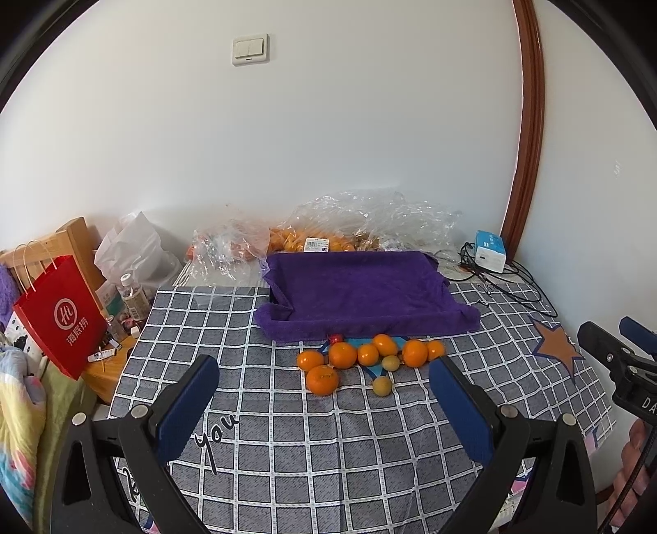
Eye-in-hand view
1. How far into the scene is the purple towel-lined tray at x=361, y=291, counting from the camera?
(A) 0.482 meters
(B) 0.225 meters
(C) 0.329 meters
A
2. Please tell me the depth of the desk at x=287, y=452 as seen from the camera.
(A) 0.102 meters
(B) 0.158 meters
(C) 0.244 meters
C
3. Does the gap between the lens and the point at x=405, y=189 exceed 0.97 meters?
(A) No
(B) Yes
A
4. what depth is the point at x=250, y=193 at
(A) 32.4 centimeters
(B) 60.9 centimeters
B
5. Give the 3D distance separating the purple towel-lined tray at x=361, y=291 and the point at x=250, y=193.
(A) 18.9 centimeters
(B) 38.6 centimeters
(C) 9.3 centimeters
B
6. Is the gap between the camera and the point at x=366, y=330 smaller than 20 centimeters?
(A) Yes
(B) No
B
